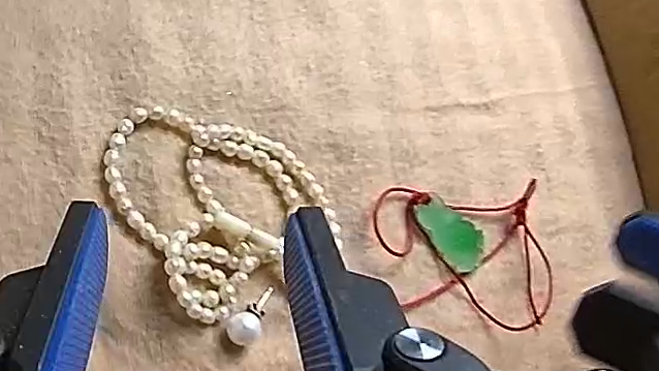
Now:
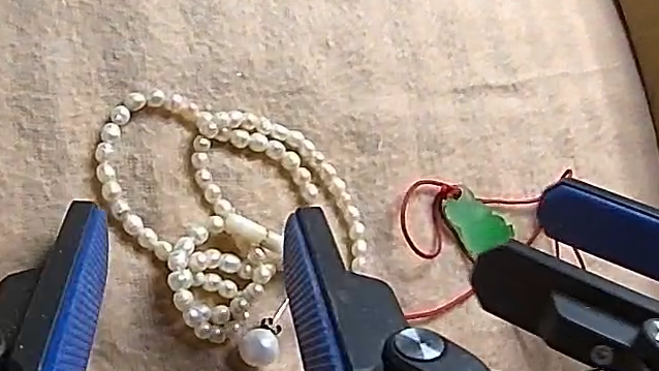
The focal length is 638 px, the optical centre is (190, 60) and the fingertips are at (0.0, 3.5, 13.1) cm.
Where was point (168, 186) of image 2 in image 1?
[166, 188]
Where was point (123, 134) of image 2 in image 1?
[127, 143]
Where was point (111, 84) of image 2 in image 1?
[117, 100]
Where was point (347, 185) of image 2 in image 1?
[325, 190]
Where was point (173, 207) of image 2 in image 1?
[170, 205]
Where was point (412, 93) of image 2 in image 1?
[386, 110]
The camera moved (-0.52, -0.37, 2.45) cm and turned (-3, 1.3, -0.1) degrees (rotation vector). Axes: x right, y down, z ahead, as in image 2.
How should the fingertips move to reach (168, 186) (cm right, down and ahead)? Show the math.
Same point in image 1: (166, 188)
Lens distortion: small
Without the rotation = (166, 188) rotated by (3, -1.3, 0.1) degrees = (152, 154)
Shift in y = 154 - 186 = -32 px
Pixels from centre = 154 - 60 = 94 px
Depth = (focal length × move down - pixels from centre × move ahead) / shift = (638 × (-0.37) - 94 × 2.45) / (-32) = (-236.06 - 230.3) / (-32) = -466.36 / (-32) = 14.6 cm
Right of the camera = (x - centre x) × depth / focal length = (168 - 190) × 14.6 / 638 = -0.5 cm
Down from the camera = (y - centre y) × depth / focal length = (186 - 60) × 14.6 / 638 = 2.9 cm
Offset = (right, down, depth) - fingertips = (-0.5, 2.9, 14.6) - (0.0, 3.5, 13.1) = (-0.5, -0.6, 1.5) cm
Between the fingers? no
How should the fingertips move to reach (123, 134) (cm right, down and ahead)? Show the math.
Same point in image 1: (127, 143)
Lens distortion: small
Without the rotation = (127, 143) rotated by (3, -1.3, 0.1) degrees = (113, 109)
Shift in y = 109 - 134 = -25 px
Pixels from centre = 109 - 60 = 49 px
Depth = (focal length × move down - pixels from centre × move ahead) / shift = (638 × (-0.37) - 49 × 2.45) / (-25) = (-236.06 - 120.05) / (-25) = -356.11 / (-25) = 14.2 cm
Right of the camera = (x - centre x) × depth / focal length = (123 - 190) × 14.2 / 638 = -1.5 cm
Down from the camera = (y - centre y) × depth / focal length = (134 - 60) × 14.2 / 638 = 1.6 cm
Offset = (right, down, depth) - fingertips = (-1.5, 1.6, 14.2) - (0.0, 3.5, 13.1) = (-1.5, -1.9, 1.1) cm
Between the fingers? no
